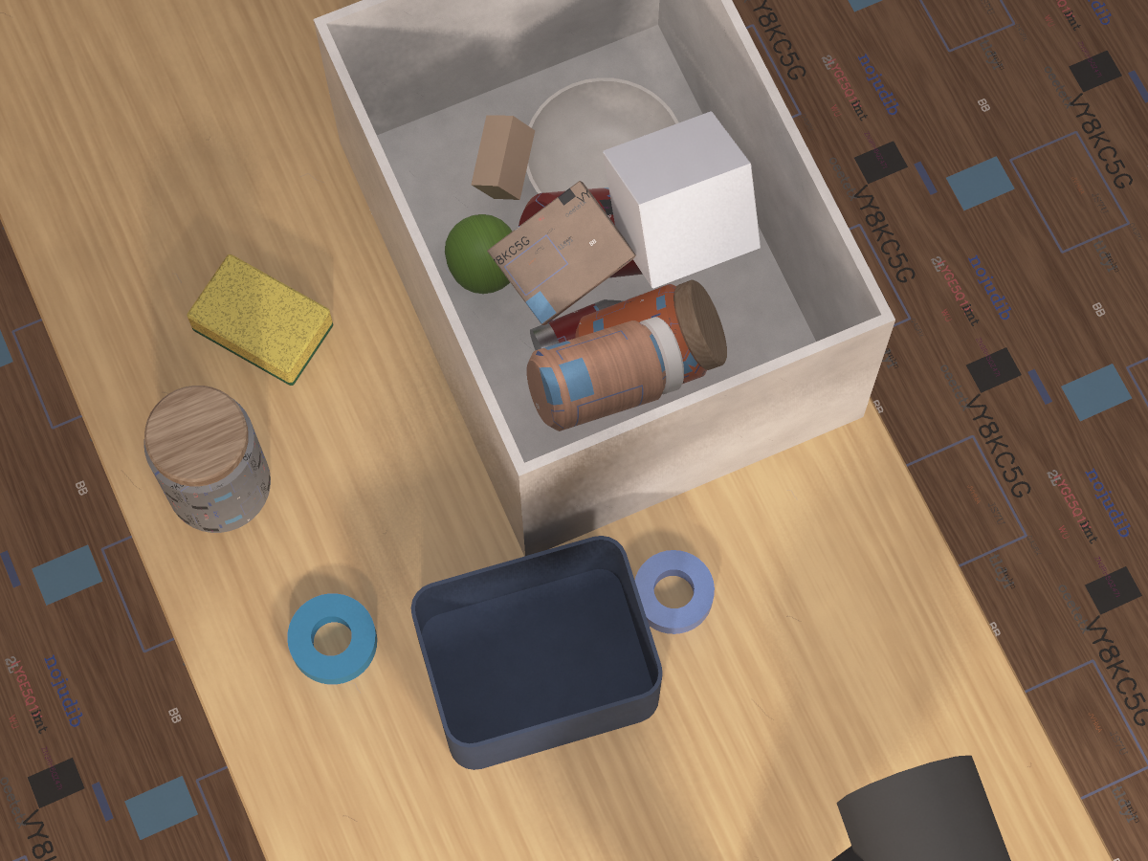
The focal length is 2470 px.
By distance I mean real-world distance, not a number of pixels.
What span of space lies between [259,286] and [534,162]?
0.250 metres

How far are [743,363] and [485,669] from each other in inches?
13.05

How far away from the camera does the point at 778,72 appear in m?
3.156

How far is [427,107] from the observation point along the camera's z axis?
82.22 inches

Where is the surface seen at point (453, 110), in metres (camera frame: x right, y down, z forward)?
(-0.102, -0.273, 2.104)

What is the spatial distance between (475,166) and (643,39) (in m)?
0.214

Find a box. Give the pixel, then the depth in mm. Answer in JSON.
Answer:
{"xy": [562, 253], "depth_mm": 1871}

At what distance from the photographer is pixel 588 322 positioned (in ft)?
6.359

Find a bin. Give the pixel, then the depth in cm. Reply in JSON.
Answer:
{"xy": [538, 651], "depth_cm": 195.3}

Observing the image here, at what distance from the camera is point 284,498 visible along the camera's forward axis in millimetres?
1997

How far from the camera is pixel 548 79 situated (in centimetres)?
211.2

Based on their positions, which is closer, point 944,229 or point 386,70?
point 386,70

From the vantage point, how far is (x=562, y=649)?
1.953 metres

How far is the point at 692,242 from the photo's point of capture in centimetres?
185.3

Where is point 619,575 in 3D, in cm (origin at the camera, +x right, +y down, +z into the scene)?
(3.6, 11.5, 195.7)

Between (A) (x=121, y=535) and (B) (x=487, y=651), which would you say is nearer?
(B) (x=487, y=651)

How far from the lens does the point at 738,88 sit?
1.951 metres

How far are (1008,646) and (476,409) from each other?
122.4 cm

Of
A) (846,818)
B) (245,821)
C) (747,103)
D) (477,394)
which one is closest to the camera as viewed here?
(846,818)
